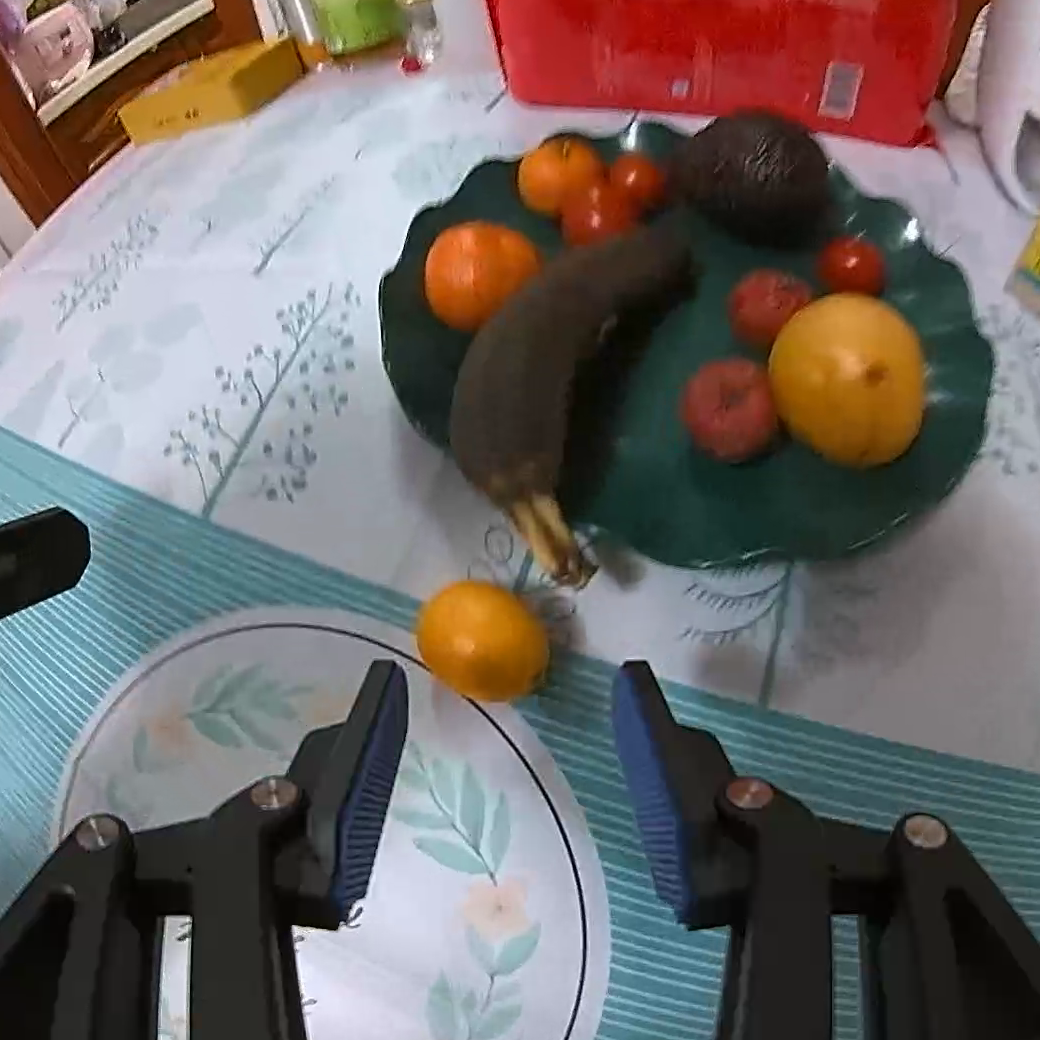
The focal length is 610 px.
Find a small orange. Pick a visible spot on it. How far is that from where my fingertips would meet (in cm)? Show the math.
Where the fingertips would meet: at (513, 685), depth ≈ 12.9 cm
Small orange: at (484, 640), depth ≈ 15.3 cm
Ahead = object depth - fingertip depth = 15.3 - 12.9 = 2.4 cm
Right of the fingertips ≈ -0.7 cm
Down from the fingertips ≈ -0.5 cm
Straight-line distance = √(ahead² + right² + down²) = √(2.4² + (-0.7)² + (-0.5)²) = 2.5 cm
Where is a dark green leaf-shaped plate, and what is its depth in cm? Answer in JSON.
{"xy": [887, 488], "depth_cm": 16.4}
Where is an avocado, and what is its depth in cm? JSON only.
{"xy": [752, 174], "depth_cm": 20.6}
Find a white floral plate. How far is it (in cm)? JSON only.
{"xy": [186, 729], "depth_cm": 17.8}
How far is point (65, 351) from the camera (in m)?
0.296
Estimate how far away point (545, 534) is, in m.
0.155
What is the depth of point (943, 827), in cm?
6.3
